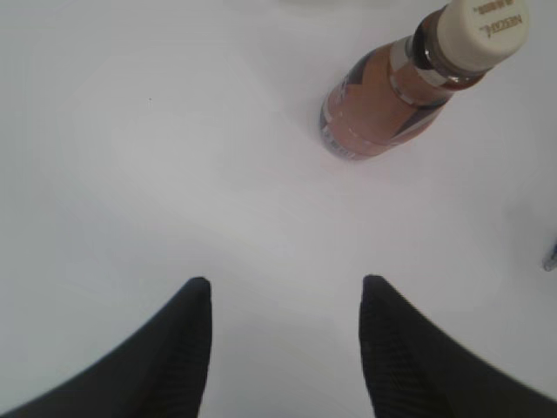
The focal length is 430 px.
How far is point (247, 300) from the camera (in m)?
0.294
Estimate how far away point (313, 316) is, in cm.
30.1
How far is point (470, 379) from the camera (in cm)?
7.1
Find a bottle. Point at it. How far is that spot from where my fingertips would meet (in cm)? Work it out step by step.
Where the fingertips would meet: at (286, 308), depth ≈ 12.0 cm
Bottle: at (395, 91), depth ≈ 21.4 cm
Ahead = object depth − fingertip depth = 21.4 − 12.0 = 9.4 cm
Right of the fingertips ≈ 5.6 cm
Down from the fingertips ≈ -8.3 cm
Straight-line distance = √(ahead² + right² + down²) = √(9.4² + 5.6² + (-8.3)²) = 13.7 cm
